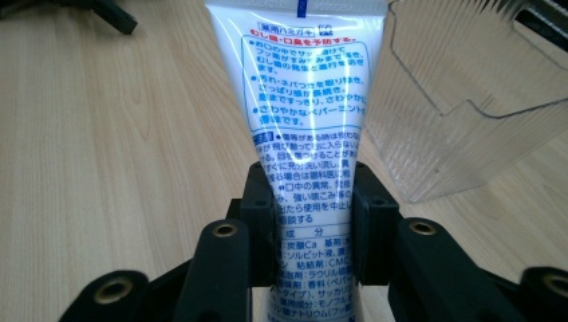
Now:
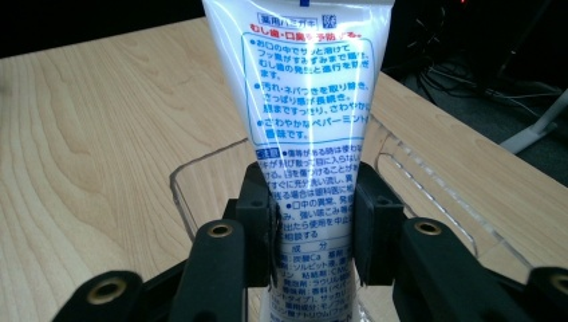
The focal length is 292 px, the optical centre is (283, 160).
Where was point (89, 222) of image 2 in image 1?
hidden
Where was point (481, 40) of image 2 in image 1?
out of view
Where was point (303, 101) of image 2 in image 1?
moved
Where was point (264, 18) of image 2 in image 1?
moved
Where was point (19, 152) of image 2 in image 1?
[197, 37]
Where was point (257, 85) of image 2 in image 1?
moved
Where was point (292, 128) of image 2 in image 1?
moved
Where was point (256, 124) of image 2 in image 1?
moved
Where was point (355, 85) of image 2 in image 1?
moved
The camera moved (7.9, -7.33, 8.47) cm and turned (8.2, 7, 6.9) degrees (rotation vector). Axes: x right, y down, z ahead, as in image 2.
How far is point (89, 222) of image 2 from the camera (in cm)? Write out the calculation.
In image 1: hidden, so can't triangulate
Depth ≈ 21.6 cm
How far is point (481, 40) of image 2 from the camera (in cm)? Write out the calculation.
In image 1: out of view, so can't triangulate
Depth ≈ 153.2 cm
